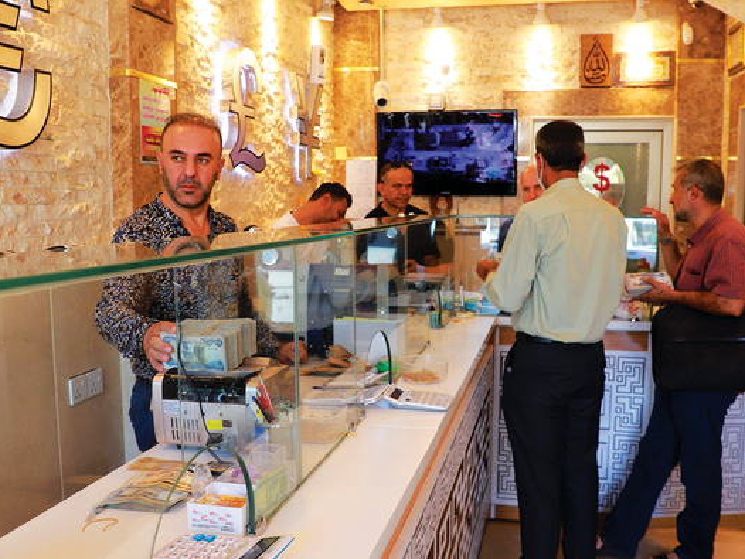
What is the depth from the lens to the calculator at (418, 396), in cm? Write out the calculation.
Edges: (383, 394), (450, 405)
Actual size across the line of sight ≈ 19.9 cm
Size in pixels = √((450 - 383)² + (405 - 394)²) = 68 px
Focal length ≈ 670 px
Depth = focal length · actual size / size in pixels = 670 · 19.9 / 68 = 196.1 cm
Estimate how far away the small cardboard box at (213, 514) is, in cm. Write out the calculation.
Edges: (186, 511), (247, 516)
Actual size across the line of sight ≈ 10.6 cm
Size in pixels = √((247 - 186)² + (516 - 511)²) = 61 px
Depth = focal length · actual size / size in pixels = 670 · 10.6 / 61 = 116.4 cm
